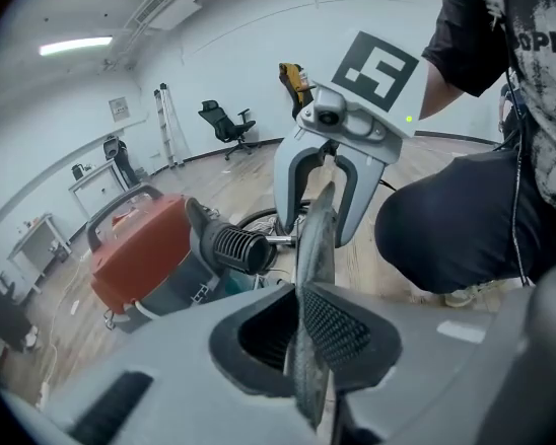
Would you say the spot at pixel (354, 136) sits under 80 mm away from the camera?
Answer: no
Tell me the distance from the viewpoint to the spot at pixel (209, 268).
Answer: 21.3 cm, roughly.
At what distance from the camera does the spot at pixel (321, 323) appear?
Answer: Estimated at 8.0 cm.
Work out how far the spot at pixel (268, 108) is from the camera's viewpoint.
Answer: The spot at pixel (268, 108) sits about 223.8 cm away.
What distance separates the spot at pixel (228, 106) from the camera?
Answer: Maybe 239.6 cm.
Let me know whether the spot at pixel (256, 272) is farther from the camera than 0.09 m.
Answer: yes
